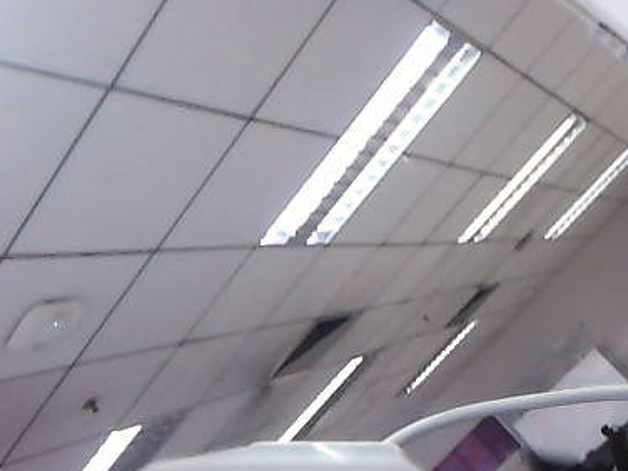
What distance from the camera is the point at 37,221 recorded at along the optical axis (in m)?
2.153

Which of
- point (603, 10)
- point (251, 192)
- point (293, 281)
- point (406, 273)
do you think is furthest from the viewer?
point (406, 273)

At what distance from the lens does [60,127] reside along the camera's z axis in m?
1.954

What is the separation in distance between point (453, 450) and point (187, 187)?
3.771 m

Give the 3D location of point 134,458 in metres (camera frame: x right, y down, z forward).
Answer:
(-0.917, 1.145, 3.970)

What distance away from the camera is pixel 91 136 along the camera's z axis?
2041mm

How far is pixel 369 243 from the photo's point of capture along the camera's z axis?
3870 mm

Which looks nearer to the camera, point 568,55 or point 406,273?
point 568,55

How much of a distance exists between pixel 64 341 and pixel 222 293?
712 mm

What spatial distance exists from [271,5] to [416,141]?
136.4 cm

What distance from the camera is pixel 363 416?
6.391 meters

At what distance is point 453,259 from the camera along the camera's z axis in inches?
196.38

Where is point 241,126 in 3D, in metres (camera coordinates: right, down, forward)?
(-0.229, -0.348, 2.446)

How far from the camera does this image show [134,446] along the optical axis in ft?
12.640

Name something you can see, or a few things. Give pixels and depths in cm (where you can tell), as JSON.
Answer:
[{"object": "cable", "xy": [613, 395]}, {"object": "ceiling", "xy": [81, 70], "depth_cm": 185.8}]

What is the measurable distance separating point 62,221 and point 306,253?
1.418 m

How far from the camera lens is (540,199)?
16.687 feet

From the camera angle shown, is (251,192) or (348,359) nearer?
(251,192)
